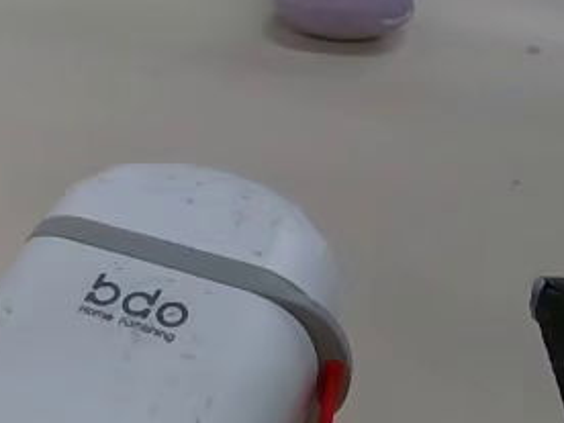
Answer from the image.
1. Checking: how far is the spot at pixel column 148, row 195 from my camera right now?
Around 16.8 cm.
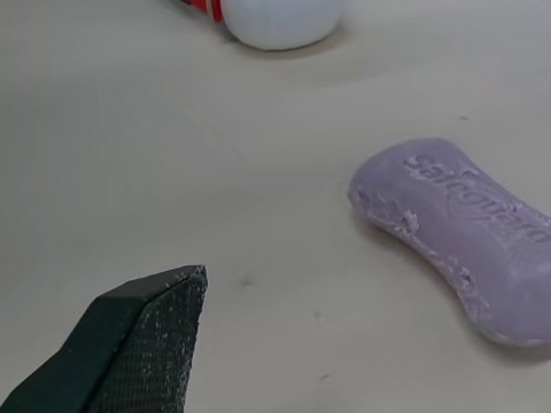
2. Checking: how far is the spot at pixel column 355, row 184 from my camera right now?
Around 18.5 cm.
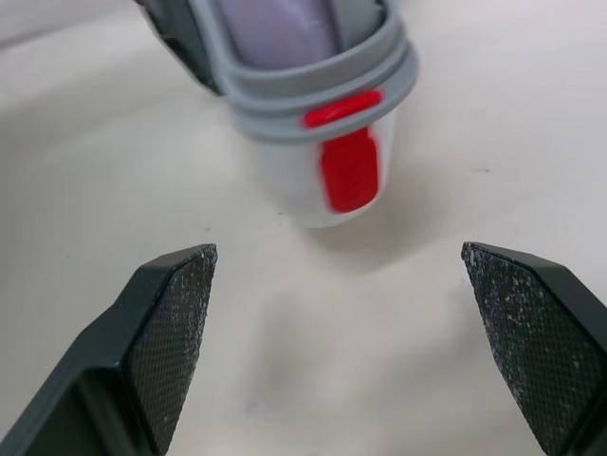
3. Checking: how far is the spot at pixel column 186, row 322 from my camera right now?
Around 7.9 cm.
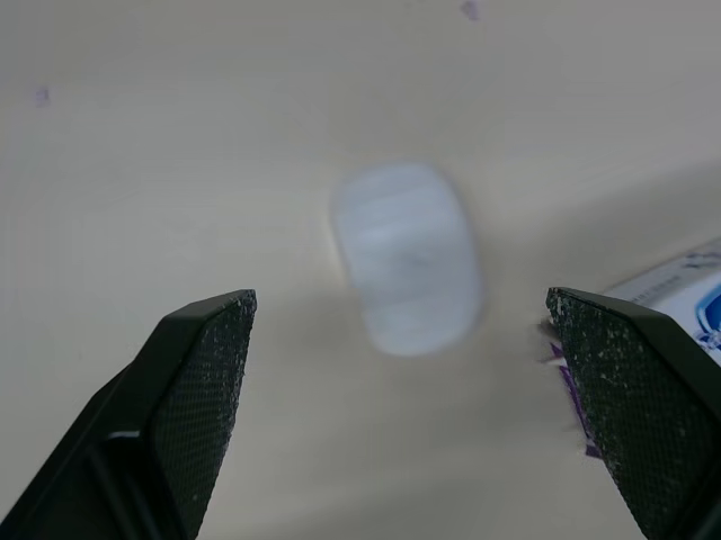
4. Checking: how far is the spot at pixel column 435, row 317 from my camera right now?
Around 19.9 cm.
